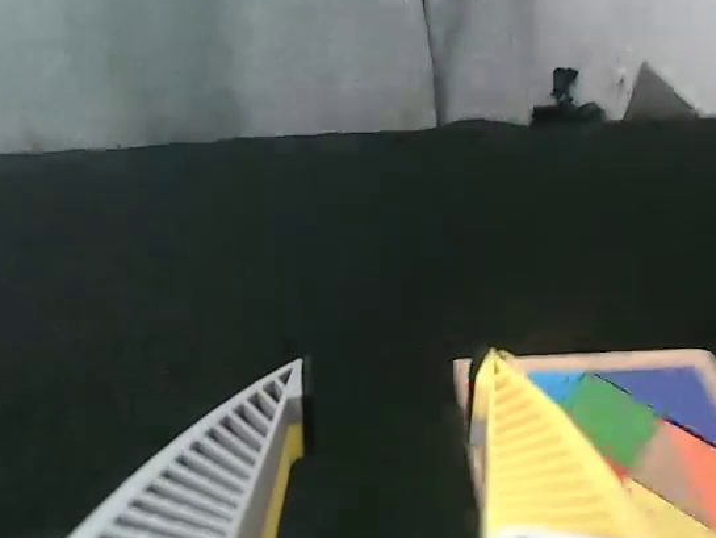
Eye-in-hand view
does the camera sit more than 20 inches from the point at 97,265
No.
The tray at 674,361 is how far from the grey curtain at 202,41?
18.8 inches.
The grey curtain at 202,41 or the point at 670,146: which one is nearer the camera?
The point at 670,146.
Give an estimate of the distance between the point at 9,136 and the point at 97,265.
11.3 inches.
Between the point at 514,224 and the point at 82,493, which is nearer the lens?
The point at 82,493.
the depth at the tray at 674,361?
11.5 inches.
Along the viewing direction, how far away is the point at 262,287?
13.4 inches.
